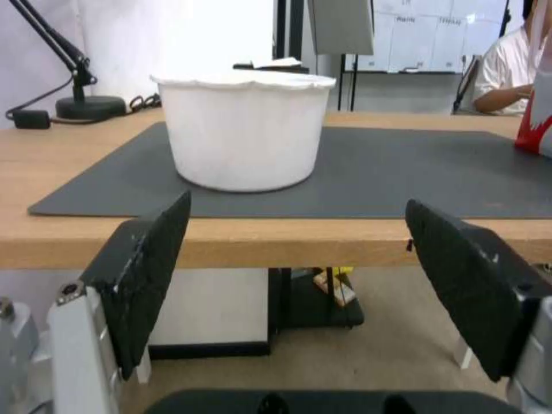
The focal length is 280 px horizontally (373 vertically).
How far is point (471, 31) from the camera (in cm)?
276.2
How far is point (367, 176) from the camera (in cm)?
40.8
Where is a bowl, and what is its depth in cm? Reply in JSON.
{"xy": [244, 135], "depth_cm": 31.1}
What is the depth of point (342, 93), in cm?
291.1
